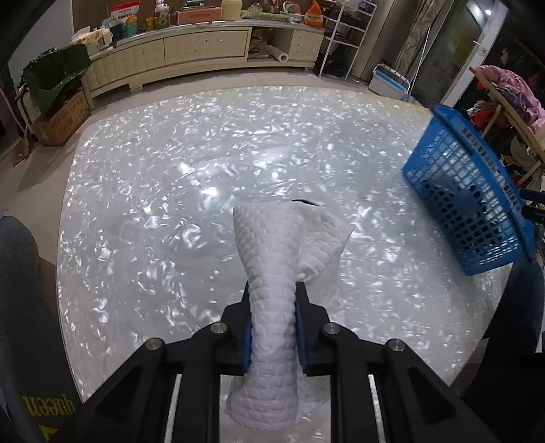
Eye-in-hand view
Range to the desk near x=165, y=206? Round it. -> 21 centimetres.
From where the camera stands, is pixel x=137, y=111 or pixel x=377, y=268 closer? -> Pixel x=377, y=268.
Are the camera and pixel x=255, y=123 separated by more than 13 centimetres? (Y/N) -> Y.
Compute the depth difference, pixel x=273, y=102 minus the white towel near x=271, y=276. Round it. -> 24 centimetres.
